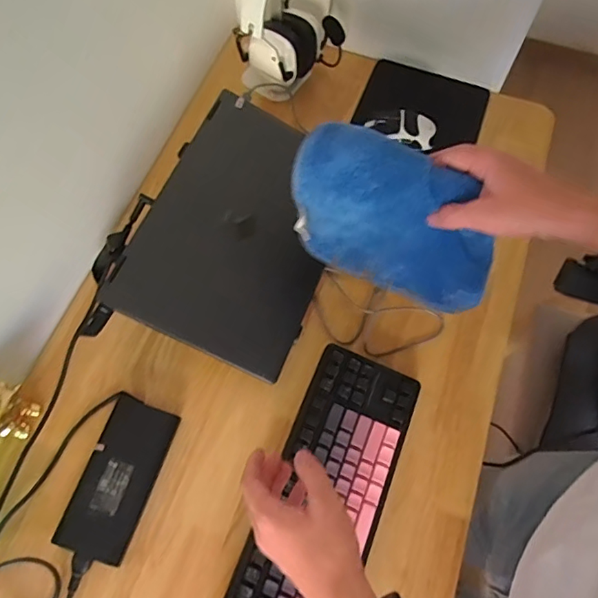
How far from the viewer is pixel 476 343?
2.313ft

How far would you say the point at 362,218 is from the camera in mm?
520

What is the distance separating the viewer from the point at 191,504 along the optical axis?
62.7 cm

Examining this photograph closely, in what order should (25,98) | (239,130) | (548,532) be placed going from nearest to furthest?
(548,532)
(239,130)
(25,98)

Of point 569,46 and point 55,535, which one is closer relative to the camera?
point 55,535

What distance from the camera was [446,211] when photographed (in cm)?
46.0

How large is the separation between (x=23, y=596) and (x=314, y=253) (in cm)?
51.8

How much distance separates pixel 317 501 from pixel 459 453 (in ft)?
1.029

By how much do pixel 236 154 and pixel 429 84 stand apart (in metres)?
0.401

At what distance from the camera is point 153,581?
0.587 m

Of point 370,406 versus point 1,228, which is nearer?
point 370,406

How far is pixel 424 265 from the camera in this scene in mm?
520

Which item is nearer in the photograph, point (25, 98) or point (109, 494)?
point (109, 494)

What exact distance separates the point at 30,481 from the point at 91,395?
12.3cm

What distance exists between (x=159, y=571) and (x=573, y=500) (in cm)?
45.2

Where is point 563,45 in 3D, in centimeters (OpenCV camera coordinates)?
(97.1, -93.1, 186.9)

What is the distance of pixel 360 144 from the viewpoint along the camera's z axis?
0.490m

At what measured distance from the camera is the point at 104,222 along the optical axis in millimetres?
1023

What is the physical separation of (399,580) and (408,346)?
285mm

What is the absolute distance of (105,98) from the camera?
35.98 inches

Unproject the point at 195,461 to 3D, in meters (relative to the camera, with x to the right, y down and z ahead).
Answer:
(-0.132, 0.206, 0.647)

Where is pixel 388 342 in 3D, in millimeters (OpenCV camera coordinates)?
(124, 59, 699)

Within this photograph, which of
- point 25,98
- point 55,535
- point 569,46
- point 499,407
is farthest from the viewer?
point 569,46
